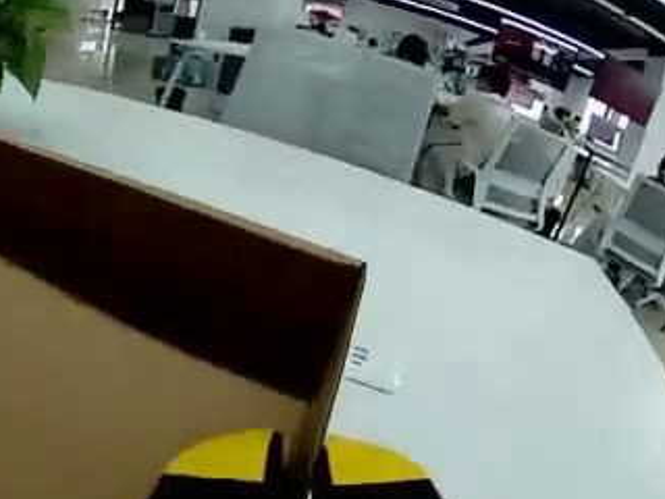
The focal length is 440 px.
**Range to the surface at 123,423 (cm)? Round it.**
About 12 centimetres from the camera.

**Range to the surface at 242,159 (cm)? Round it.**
About 58 centimetres from the camera.

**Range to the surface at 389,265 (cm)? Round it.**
About 43 centimetres from the camera.

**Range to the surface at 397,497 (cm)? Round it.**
About 8 centimetres from the camera.

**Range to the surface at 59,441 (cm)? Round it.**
About 11 centimetres from the camera.

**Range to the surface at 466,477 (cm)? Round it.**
About 25 centimetres from the camera.

